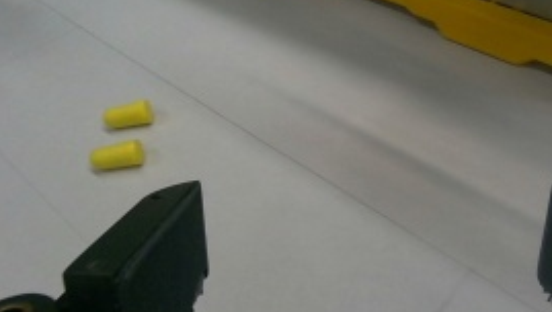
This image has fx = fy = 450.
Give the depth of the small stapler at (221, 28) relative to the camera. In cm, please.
This image doesn't seem to have a small stapler in it.

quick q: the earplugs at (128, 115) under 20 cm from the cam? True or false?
False

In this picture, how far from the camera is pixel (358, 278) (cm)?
I'd say 17.7 cm.

